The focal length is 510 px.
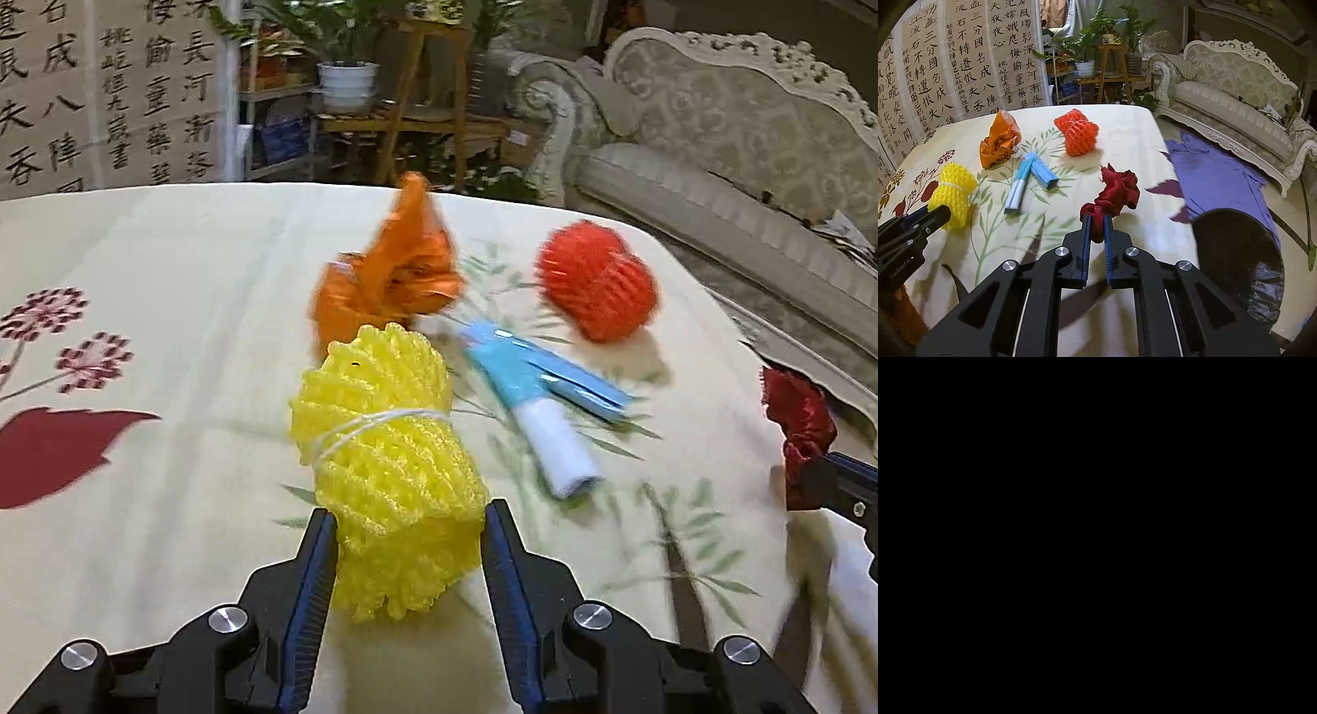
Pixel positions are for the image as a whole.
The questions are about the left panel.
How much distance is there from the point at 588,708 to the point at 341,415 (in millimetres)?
89

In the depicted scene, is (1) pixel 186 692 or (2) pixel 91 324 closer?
(1) pixel 186 692

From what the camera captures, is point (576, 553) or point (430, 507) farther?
point (576, 553)

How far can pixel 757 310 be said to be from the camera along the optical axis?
55.79 inches

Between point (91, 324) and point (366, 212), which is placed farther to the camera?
point (366, 212)

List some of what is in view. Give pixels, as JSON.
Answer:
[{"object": "yellow foam net", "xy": [386, 453]}]

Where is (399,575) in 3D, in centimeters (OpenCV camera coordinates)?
(-0.9, 5.1, 11.2)

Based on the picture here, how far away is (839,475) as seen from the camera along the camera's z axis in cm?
14.5

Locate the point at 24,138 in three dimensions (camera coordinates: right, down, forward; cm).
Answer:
(-73.8, -42.1, 62.7)

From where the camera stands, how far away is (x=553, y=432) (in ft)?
0.642

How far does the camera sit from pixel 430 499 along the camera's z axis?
111mm

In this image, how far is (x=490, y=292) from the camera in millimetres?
298

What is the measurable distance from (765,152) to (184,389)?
2.231 metres

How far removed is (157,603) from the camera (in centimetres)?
12.2

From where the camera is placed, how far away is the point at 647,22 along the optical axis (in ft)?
13.217

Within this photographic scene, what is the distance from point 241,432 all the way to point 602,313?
188 mm

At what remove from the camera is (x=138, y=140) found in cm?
84.9

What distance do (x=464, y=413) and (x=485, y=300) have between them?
0.310 ft
